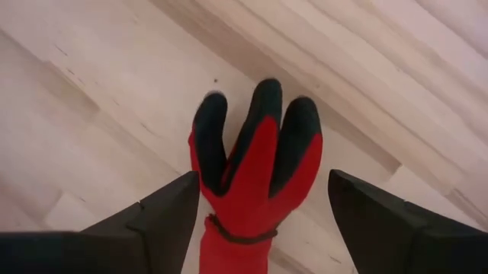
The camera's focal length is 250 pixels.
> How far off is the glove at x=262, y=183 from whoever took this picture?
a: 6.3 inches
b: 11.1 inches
a
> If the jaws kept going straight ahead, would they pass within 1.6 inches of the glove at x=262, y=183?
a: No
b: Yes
b
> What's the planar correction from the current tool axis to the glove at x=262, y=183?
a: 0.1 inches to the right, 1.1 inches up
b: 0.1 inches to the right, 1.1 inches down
b
